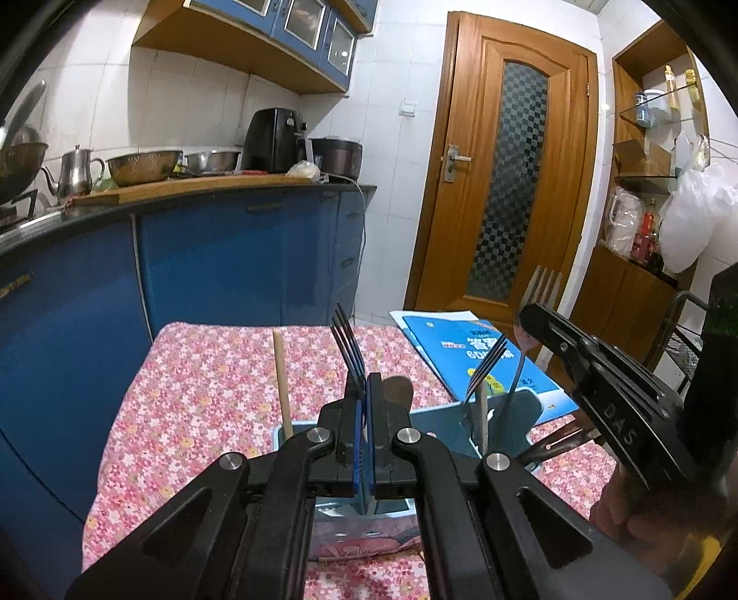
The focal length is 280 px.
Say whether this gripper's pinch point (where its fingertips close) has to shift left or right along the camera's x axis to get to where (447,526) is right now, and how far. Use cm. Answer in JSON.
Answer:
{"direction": "right", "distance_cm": 1.7}

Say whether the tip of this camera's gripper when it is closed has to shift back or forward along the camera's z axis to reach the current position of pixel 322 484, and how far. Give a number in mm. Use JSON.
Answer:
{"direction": "back", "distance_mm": 65}

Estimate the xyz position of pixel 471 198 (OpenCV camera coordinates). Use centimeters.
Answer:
(48.0, -50.8, 118.7)

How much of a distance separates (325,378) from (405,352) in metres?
0.133

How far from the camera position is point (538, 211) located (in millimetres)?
1152

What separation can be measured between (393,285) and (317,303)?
1.833ft

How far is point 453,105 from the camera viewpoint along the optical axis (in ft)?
3.317

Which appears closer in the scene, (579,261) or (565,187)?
(565,187)

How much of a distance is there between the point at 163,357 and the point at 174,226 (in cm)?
24.9

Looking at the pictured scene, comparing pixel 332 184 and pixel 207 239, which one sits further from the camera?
pixel 332 184

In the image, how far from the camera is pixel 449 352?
409mm

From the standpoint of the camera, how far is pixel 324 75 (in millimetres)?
945

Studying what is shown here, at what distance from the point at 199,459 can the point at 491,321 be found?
146.9cm

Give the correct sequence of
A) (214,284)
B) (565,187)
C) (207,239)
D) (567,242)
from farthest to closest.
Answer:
(567,242) → (565,187) → (214,284) → (207,239)

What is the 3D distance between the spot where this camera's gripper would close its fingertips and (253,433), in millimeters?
182

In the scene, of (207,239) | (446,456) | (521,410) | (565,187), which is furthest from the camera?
(565,187)

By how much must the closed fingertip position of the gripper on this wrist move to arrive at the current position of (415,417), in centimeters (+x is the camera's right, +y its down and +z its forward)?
(3.0, 3.4, 3.7)

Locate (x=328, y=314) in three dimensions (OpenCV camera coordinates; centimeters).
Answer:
(-18.2, 2.8, 129.0)

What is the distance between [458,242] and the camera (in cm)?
128.3

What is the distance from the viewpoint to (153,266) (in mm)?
386

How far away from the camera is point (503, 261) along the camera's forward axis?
129.3 centimetres

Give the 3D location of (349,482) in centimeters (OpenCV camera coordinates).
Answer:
(-0.5, 4.7, 6.6)

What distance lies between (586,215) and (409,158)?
969 millimetres

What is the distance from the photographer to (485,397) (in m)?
0.157

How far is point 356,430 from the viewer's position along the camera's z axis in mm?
84

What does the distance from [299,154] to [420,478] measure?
1108 mm
